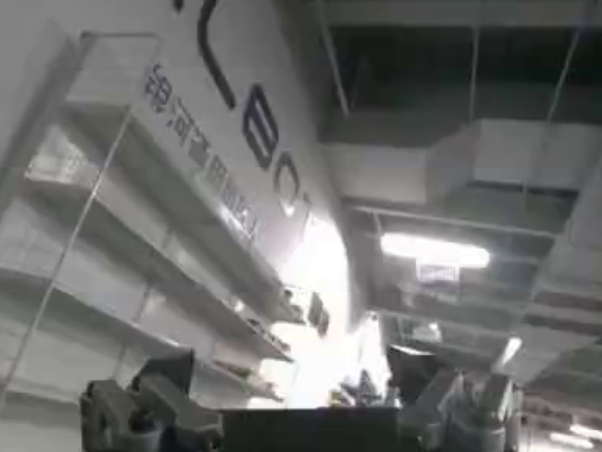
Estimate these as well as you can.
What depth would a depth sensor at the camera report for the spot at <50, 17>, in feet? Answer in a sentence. It's roughly 6.2 feet from the lens.
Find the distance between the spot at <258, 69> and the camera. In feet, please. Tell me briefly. Maybe 12.2 feet.
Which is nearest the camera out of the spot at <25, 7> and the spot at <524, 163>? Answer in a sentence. The spot at <25, 7> is in front.
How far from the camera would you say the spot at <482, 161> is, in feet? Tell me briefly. Somewhere near 18.2 feet.
